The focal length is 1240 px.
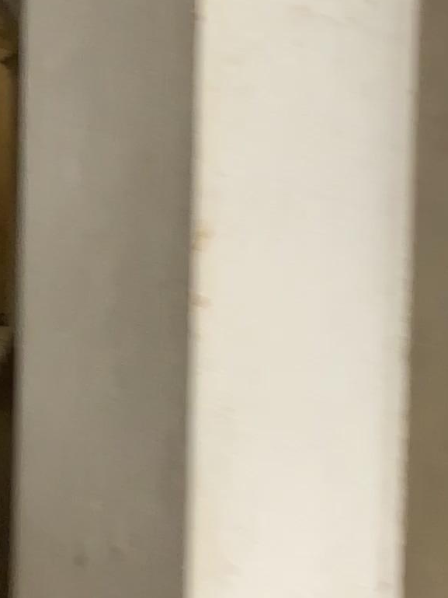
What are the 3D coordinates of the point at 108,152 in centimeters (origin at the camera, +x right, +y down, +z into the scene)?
(-11, -14, 115)

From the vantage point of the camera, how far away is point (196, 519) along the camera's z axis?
959 millimetres

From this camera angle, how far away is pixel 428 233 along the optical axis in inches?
35.0

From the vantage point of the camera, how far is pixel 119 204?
3.43 feet

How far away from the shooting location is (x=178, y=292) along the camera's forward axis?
95 centimetres

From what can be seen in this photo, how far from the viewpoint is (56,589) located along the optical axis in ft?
3.82

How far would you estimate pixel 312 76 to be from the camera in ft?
3.01

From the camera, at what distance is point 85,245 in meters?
1.14

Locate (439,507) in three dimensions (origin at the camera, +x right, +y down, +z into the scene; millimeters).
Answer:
(159, 153, 907)

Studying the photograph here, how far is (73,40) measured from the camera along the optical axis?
3.86 ft

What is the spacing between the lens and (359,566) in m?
0.97
